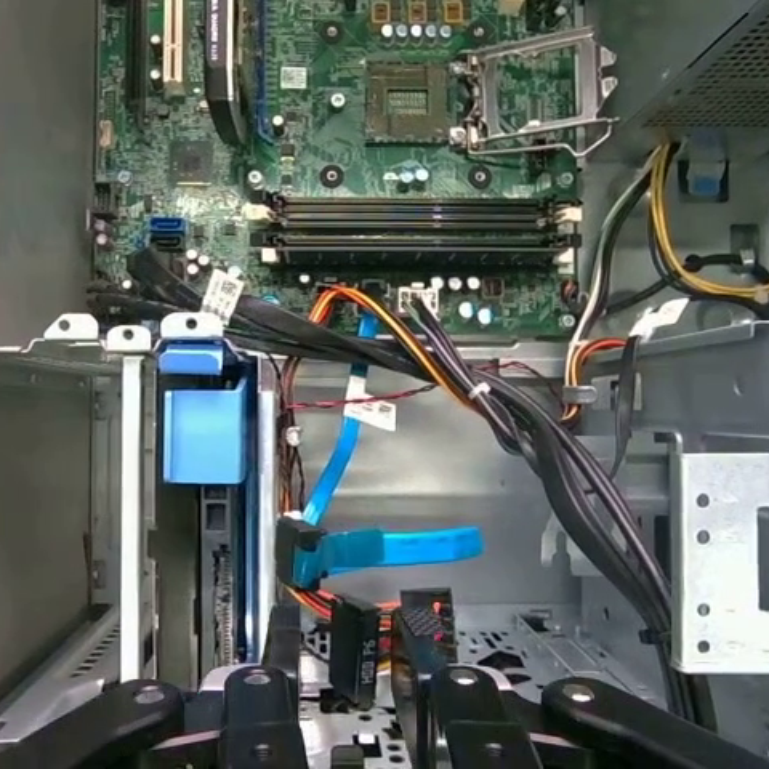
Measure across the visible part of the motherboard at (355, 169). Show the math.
Physical size ≈ 24.5 cm
Opposite edges: (96, 169), (575, 169)
Apparent size = 575 - 96 = 479 px
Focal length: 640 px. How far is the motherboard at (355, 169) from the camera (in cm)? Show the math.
Depth = focal length × physical size / apparent size = 640 × 24.5 / 479 = 32.7 cm
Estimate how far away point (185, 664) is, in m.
0.183
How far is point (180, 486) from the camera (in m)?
0.184
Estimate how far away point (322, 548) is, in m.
0.234
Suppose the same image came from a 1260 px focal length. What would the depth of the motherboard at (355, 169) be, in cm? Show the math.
Depth = focal length × physical size / apparent size = 1260 × 24.5 / 479 = 64.4 cm
